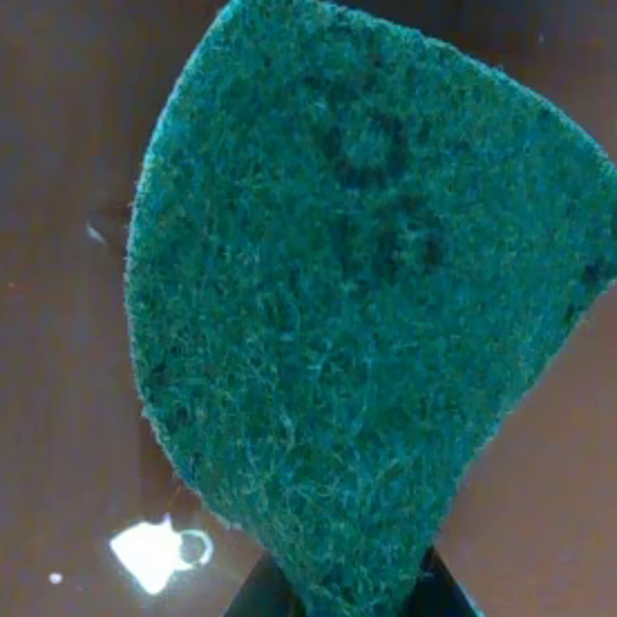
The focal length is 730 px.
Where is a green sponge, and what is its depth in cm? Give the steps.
Position in the image: (392, 222)
Edge pixels: (203, 499), (486, 67)
Size in the image = √((486 − 203)² + (499 − 67)²) = 516 px
Actual size ≈ 5.3 cm
Depth = focal length × actual size / size in the image = 730 × 5.3 / 516 = 7.5 cm
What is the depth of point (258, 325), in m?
0.072
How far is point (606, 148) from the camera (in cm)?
13.7
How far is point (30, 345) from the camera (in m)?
0.133
